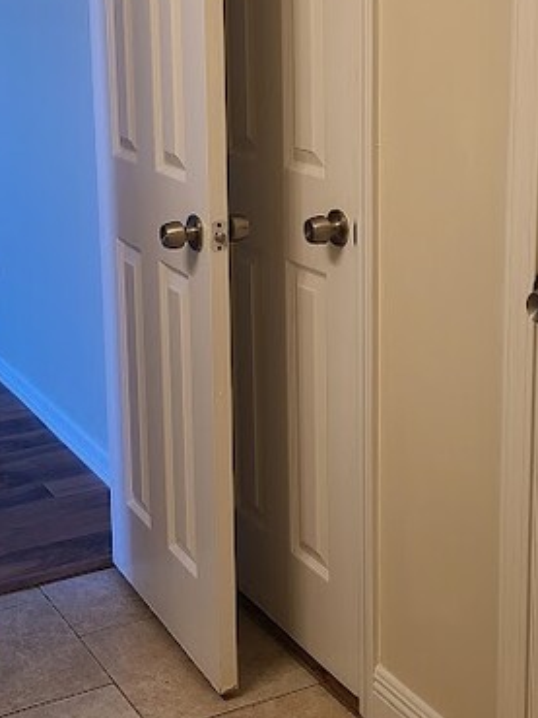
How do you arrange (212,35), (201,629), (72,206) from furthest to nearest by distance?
(72,206) > (201,629) > (212,35)

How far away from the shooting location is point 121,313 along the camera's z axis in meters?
2.76

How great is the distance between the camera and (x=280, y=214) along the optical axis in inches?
96.5

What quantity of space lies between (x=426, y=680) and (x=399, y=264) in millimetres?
703

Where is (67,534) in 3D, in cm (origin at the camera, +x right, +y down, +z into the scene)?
(-50, 43, 322)

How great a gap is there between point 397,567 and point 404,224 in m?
0.61

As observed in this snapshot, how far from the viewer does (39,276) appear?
3940 millimetres

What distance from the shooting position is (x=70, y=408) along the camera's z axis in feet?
12.5

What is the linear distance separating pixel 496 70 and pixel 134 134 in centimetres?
93

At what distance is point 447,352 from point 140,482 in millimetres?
971

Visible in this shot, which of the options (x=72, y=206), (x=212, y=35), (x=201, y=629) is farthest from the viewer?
(x=72, y=206)

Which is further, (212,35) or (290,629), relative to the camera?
(290,629)

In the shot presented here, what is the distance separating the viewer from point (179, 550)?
2603 millimetres

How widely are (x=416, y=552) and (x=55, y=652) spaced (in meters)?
0.87

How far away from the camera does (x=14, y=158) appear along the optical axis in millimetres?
4008

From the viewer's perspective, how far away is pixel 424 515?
2.18m

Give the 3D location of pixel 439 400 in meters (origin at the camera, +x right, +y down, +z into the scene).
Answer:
(0.27, 0.06, 2.08)

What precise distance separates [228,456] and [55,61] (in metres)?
1.59

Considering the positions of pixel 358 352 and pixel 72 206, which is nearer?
pixel 358 352

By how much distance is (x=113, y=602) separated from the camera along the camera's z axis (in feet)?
9.48

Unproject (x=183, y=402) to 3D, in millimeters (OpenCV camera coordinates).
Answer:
(-164, 81, 2486)

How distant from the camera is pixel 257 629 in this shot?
9.11 ft
